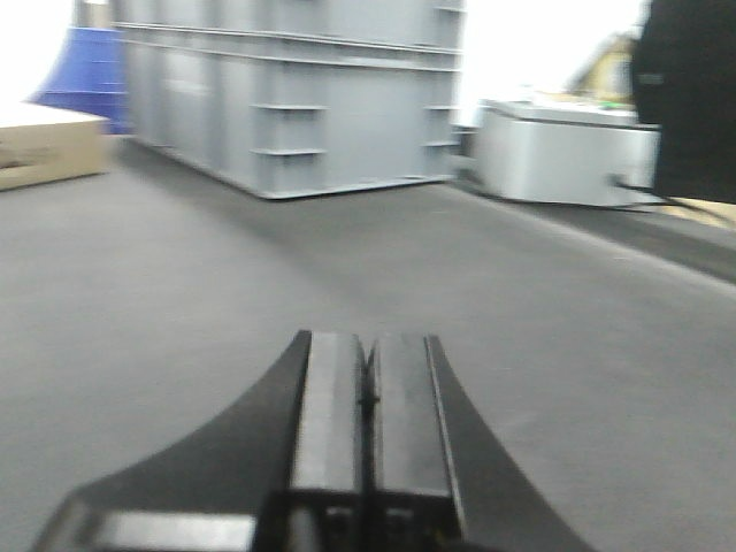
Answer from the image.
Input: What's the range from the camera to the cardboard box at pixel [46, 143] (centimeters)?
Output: 82.4 cm
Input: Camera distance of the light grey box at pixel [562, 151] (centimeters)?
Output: 91.0 cm
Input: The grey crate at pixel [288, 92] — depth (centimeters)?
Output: 79.9 cm
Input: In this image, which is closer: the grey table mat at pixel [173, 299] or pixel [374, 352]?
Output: Pixel [374, 352]
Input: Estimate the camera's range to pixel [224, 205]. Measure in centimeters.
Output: 79.6 cm
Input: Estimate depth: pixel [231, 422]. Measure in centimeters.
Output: 8.1 cm
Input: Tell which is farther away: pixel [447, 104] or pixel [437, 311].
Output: Pixel [447, 104]
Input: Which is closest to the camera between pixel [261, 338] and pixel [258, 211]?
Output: Pixel [261, 338]
